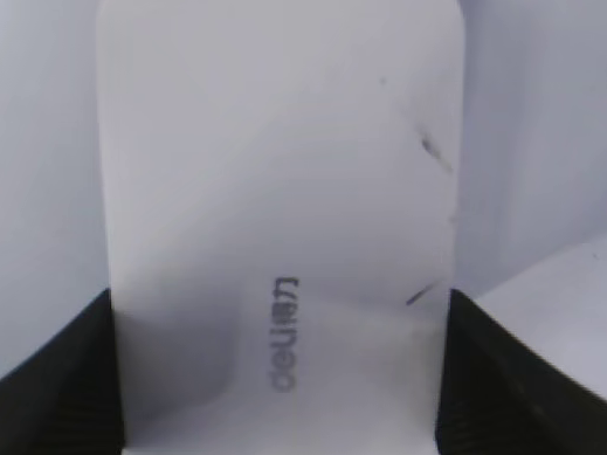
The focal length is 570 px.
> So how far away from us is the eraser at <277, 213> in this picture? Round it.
The eraser at <277, 213> sits about 10 centimeters away.
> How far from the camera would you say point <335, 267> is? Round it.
10 centimeters.
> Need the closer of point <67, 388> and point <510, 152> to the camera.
Pretty sure it's point <67, 388>.
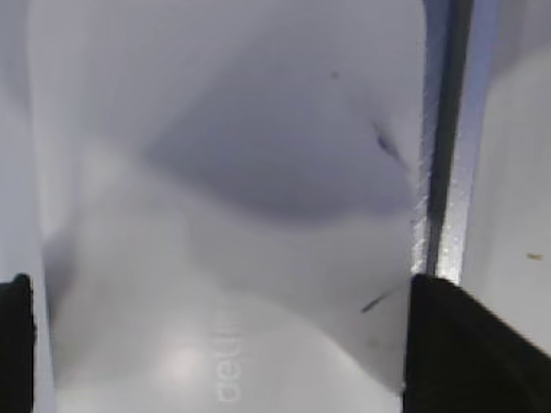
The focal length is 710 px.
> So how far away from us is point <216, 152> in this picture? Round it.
Point <216, 152> sits about 11 centimeters away.
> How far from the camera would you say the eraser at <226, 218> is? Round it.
11 centimeters.
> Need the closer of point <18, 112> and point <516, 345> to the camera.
Pretty sure it's point <516, 345>.
